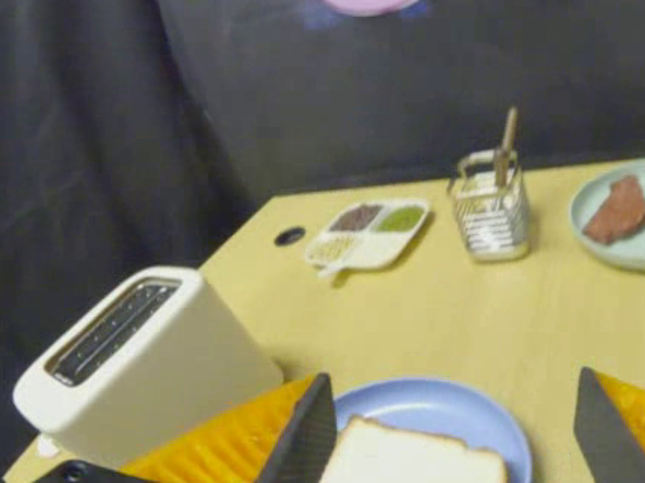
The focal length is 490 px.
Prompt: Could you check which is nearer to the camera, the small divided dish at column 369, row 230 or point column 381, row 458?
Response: point column 381, row 458

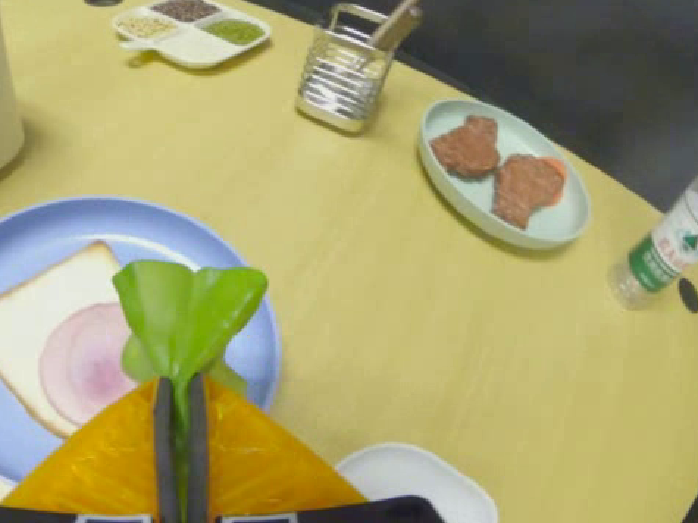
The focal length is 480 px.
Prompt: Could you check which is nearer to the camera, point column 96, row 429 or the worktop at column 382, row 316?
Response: point column 96, row 429

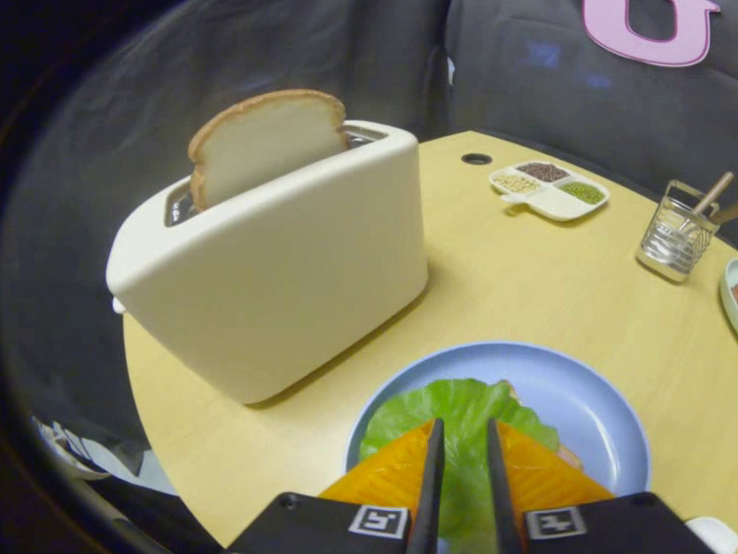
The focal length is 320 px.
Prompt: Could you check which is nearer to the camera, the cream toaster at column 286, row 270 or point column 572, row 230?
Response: cream toaster at column 286, row 270

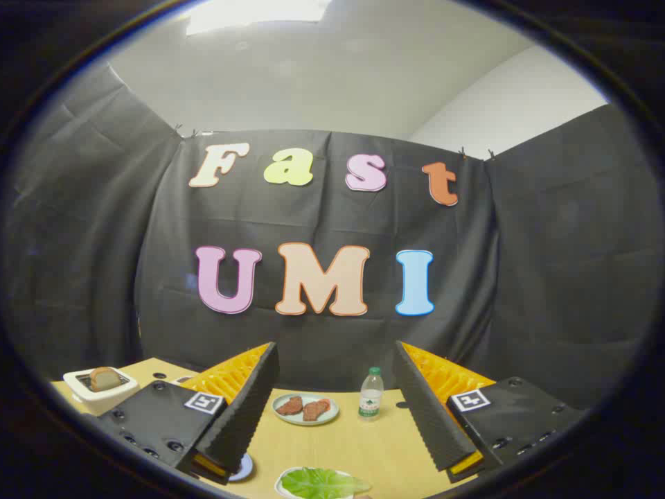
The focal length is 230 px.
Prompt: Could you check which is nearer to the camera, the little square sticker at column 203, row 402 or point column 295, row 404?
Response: little square sticker at column 203, row 402

